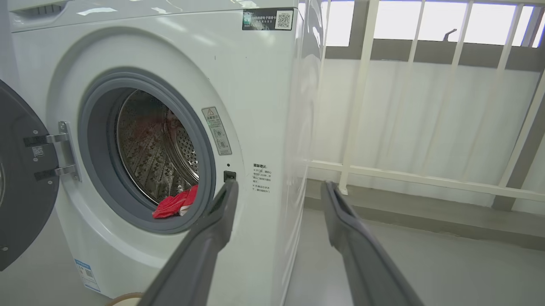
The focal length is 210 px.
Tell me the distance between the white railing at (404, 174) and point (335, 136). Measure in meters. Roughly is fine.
Close to 0.42 meters.
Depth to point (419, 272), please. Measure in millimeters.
About 796 millimeters from the camera.
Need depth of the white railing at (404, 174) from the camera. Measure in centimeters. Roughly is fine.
111 centimeters from the camera.
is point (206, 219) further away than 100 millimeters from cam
nope
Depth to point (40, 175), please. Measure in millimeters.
About 413 millimeters.
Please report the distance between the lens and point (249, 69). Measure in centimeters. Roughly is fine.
Roughly 29 centimeters from the viewpoint.
